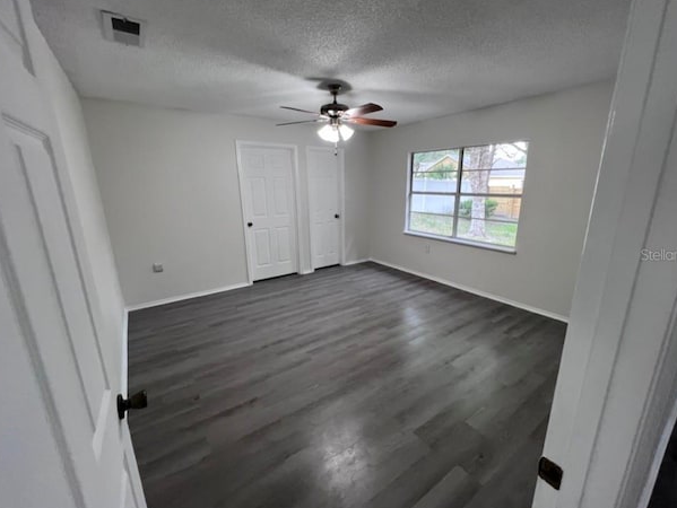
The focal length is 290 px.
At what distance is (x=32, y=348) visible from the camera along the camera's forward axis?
410 mm

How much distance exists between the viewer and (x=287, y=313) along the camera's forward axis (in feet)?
11.4

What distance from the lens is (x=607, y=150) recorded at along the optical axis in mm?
470

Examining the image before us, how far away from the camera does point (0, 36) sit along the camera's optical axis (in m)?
0.46

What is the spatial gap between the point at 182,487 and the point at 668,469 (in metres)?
2.55

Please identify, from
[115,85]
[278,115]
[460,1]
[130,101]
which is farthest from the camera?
[278,115]

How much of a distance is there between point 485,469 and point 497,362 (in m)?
1.08

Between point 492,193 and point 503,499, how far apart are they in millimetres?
3233

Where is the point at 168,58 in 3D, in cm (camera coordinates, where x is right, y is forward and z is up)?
(-122, 213, 142)

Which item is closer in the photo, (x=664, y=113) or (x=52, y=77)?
(x=664, y=113)

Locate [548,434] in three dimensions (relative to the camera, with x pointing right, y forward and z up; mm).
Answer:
(461, 619, -394)

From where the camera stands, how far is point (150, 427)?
1910mm

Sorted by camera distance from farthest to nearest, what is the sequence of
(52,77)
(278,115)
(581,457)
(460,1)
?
1. (278,115)
2. (52,77)
3. (460,1)
4. (581,457)

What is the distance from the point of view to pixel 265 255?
457cm

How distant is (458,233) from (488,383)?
245cm

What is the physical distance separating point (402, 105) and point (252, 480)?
3687 millimetres

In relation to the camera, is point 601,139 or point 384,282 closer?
point 601,139

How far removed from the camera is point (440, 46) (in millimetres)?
1939

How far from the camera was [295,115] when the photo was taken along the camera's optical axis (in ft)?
12.8

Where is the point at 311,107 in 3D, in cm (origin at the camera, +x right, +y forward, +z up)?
(-32, 352, 178)

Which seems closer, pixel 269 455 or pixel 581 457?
pixel 581 457

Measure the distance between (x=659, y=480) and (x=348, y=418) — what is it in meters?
1.64

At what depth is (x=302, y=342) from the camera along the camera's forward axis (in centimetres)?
284
